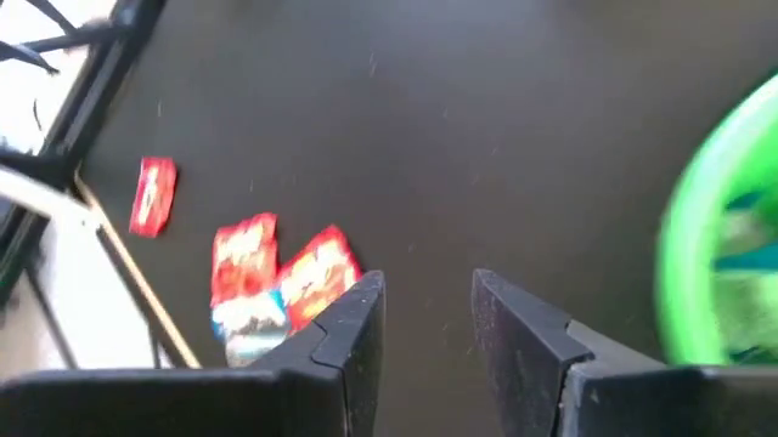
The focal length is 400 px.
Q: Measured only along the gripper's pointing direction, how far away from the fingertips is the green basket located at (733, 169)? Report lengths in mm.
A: 29 mm
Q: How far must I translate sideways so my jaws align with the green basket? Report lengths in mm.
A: 98 mm right
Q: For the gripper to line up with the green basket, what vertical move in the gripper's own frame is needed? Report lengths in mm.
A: 27 mm up
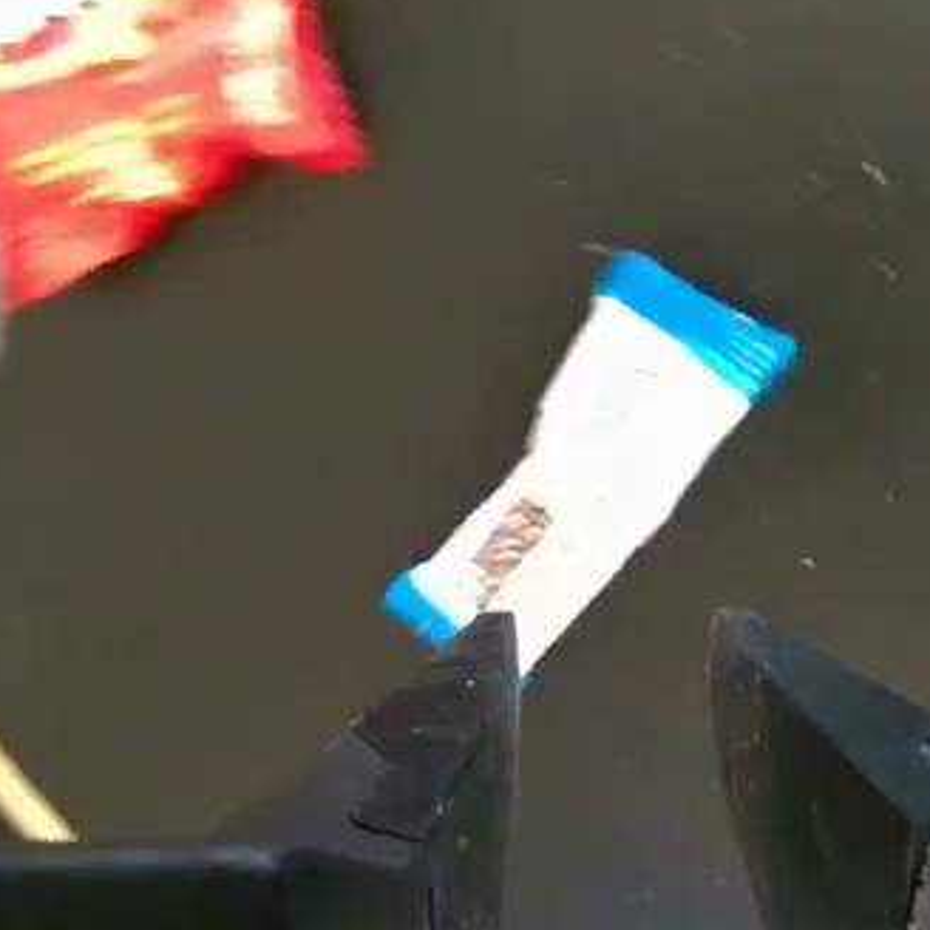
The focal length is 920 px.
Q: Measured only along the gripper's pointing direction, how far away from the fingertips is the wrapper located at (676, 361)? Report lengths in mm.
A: 67 mm
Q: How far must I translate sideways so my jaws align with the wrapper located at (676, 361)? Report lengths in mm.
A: 14 mm right
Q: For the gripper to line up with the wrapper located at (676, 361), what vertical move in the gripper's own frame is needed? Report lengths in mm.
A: 20 mm up
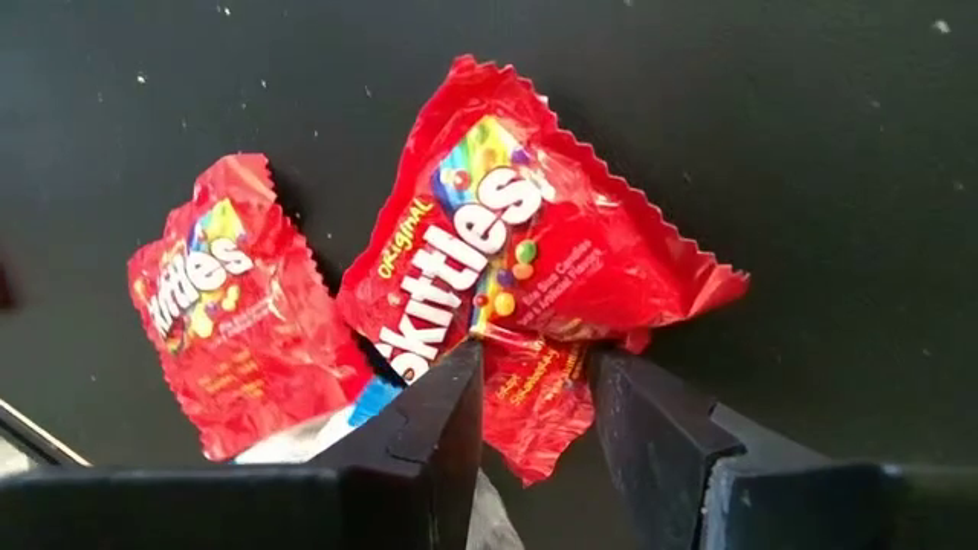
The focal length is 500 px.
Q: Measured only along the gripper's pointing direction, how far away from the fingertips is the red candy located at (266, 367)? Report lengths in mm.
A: 26 mm
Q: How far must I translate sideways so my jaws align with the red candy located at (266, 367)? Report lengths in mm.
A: 77 mm left
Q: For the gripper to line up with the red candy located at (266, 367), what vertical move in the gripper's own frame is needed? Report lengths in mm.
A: 18 mm down
